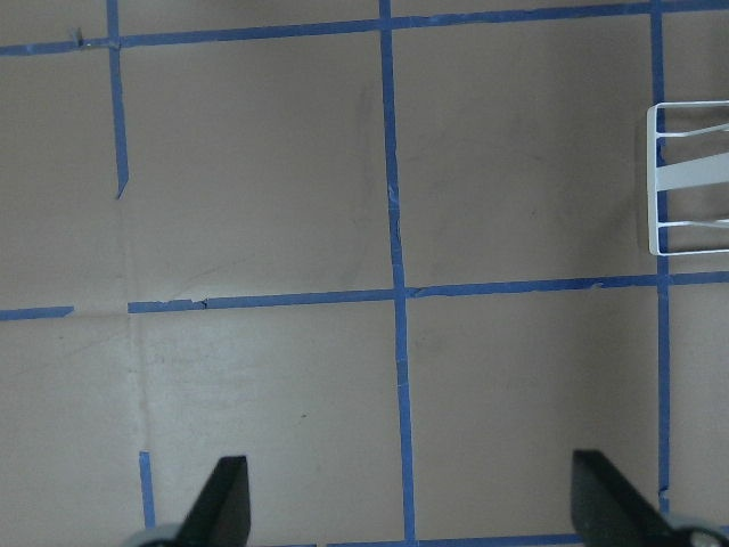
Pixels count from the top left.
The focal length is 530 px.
1. Estimate depth: point (56,221). I need it in inches. Number only.
18.9
2. Find the distance between point (402,46) and the camera. I need it in inches. Number only.
18.1
3. How much is the distance from point (56,221) to point (390,400)? I need it in inches. Number only.
13.6
4. Which is nearer to the camera, would you say: point (191,515) or point (606,39)?
point (191,515)
